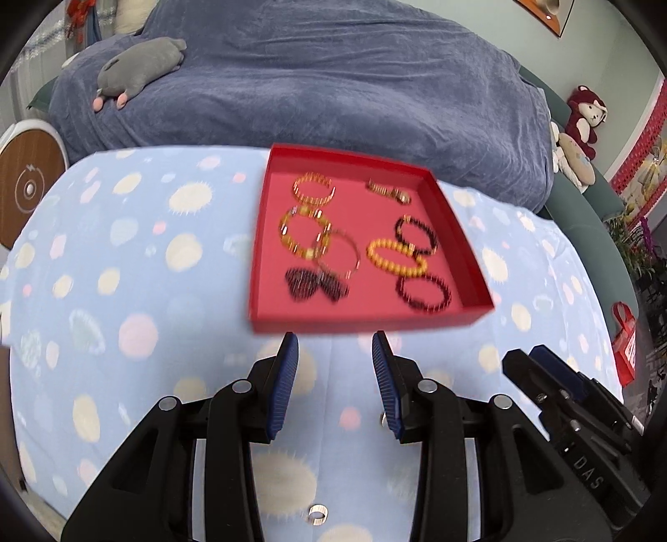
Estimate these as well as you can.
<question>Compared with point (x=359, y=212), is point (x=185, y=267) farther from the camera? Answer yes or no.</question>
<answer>No</answer>
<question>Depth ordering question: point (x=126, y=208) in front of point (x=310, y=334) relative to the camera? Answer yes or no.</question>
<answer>No</answer>
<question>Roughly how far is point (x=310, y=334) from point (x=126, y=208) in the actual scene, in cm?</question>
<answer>30.2 centimeters</answer>
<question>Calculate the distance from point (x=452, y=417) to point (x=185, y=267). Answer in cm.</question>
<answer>26.3 centimeters</answer>
